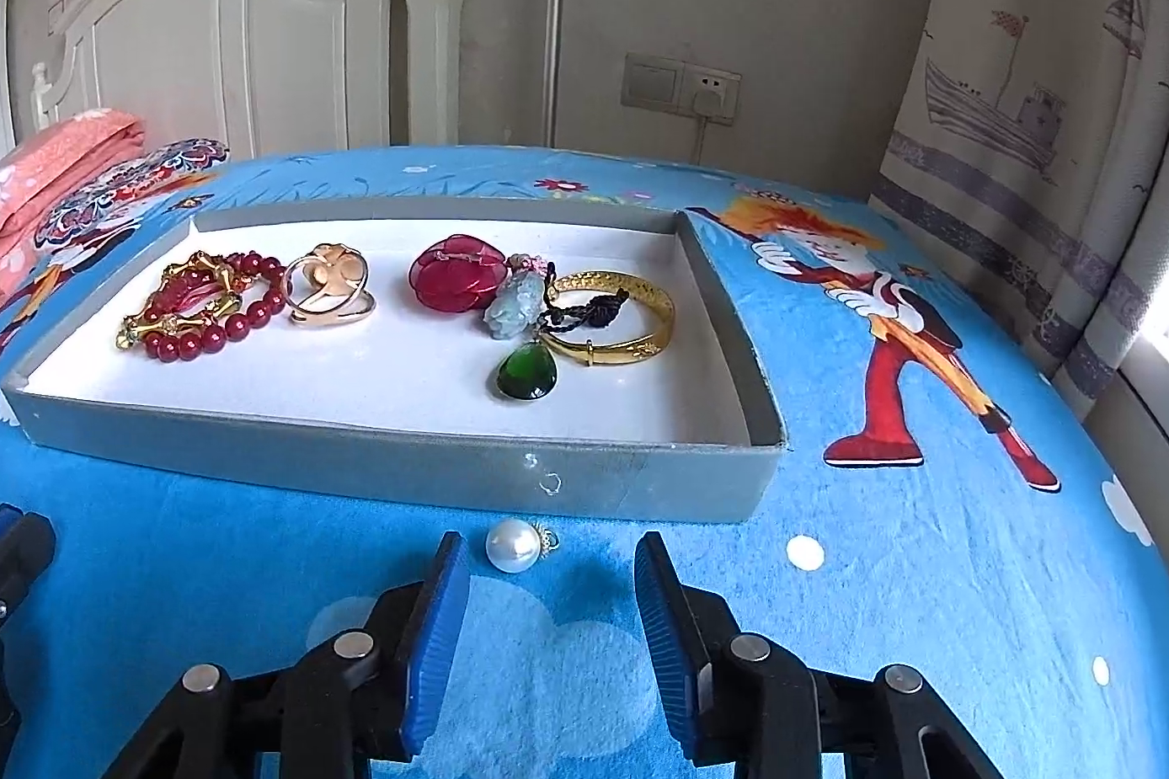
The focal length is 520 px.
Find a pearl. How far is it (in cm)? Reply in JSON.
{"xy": [513, 543], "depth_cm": 12.4}
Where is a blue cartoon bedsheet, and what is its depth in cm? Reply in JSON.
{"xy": [943, 525], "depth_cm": 14.4}
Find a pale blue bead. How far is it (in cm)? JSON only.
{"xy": [517, 304], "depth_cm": 19.4}
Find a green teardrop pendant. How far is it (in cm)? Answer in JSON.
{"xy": [527, 372], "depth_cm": 17.6}
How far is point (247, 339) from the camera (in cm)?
19.6
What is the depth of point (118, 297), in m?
0.19
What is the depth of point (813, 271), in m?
0.29
